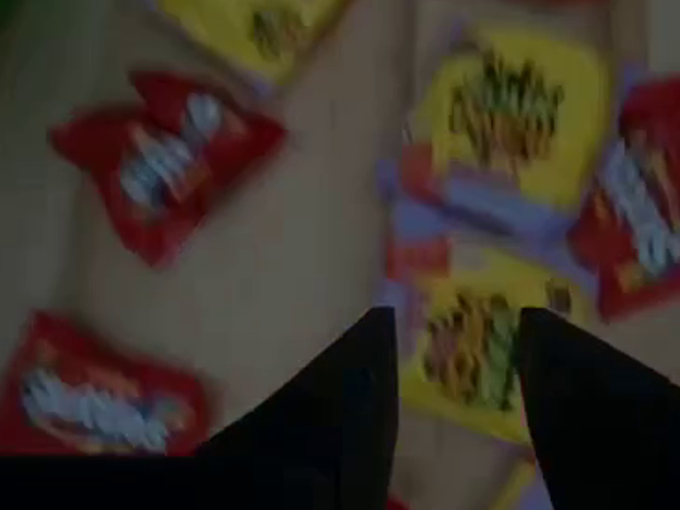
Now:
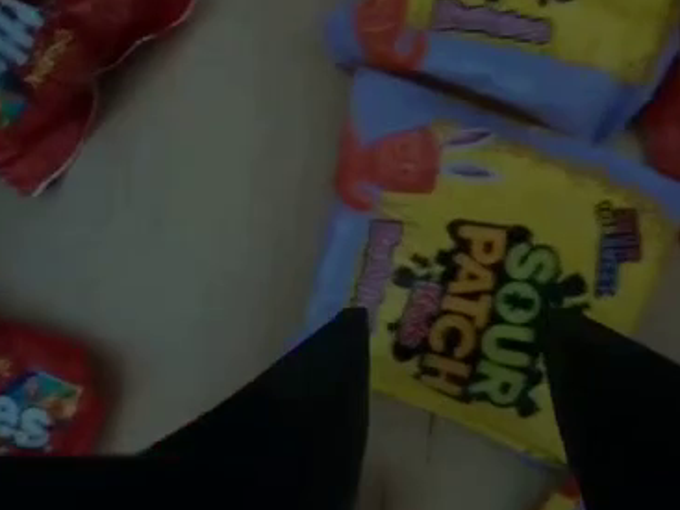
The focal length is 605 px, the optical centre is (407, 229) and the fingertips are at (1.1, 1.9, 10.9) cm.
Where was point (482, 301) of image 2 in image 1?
[479, 341]
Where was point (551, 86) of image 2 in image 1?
[519, 213]
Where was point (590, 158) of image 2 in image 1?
[541, 258]
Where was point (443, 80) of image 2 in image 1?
[452, 208]
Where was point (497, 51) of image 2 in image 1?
[487, 191]
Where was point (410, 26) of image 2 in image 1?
[434, 175]
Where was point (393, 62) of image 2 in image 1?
[422, 196]
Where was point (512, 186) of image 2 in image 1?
[495, 273]
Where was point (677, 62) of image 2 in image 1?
[590, 202]
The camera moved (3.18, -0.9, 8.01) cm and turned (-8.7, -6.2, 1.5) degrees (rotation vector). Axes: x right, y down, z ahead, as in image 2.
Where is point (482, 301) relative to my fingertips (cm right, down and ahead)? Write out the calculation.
Match in image 1: (479, 341)
Lens distortion: small
With the camera's turn undone = (479, 341) rotated by (8.7, 6.2, -1.5) degrees = (547, 246)
Parallax in x = 547 − 482 = 65 px
Pixels from centre = 547 − 407 = 140 px
Depth = (focal length × move right − pixels from centre × move ahead) / parallax = (605 × 3.18 − 140 × 8.01) / 65 = (1923.9 − 1121.4) / 65 = 802.5 / 65 = 12.3 cm
Right of the camera = (x − centre x) × depth / focal length = (482 − 407) × 12.3 / 605 = 1.5 cm
Down from the camera = (y − centre y) × depth / focal length = (301 − 229) × 12.3 / 605 = 1.5 cm
From the fingertips = (right, down, depth) − fingertips = (1.5, 1.5, 12.3) − (1.1, 1.9, 10.9) = (0.4, -0.4, 1.4) cm
Between the fingers? maybe
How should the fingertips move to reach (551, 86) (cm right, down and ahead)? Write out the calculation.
Match in image 1: (519, 213)
Lens distortion: small
With the camera's turn undone = (519, 213) rotated by (8.7, 6.2, -1.5) degrees = (589, 114)
Parallax in x = 589 − 551 = 38 px
Pixels from centre = 589 − 407 = 182 px
Depth = (focal length × move right − pixels from centre × move ahead) / parallax = (605 × 3.18 − 182 × 8.01) / 38 = (1923.9 − 1457.82) / 38 = 466.08 / 38 = 12.3 cm
Right of the camera = (x − centre x) × depth / focal length = (551 − 407) × 12.3 / 605 = 2.9 cm
Down from the camera = (y − centre y) × depth / focal length = (86 − 229) × 12.3 / 605 = -2.9 cm
From the fingertips = (right, down, depth) − fingertips = (2.9, -2.9, 12.3) − (1.1, 1.9, 10.9) = (1.8, -4.8, 1.4) cm
Between the fingers? no
